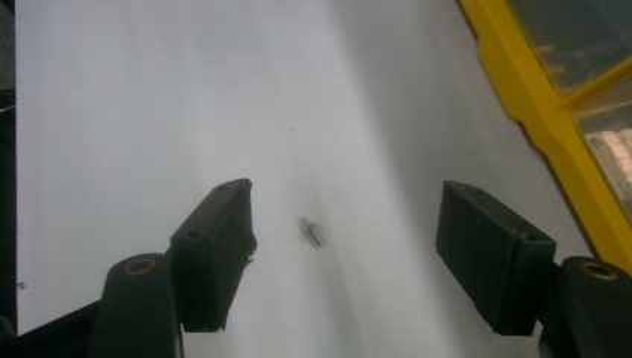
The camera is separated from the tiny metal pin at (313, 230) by 16.8 centimetres.
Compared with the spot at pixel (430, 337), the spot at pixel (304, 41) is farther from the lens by 4.7 centimetres.
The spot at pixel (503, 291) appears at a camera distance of 7.2 centimetres.
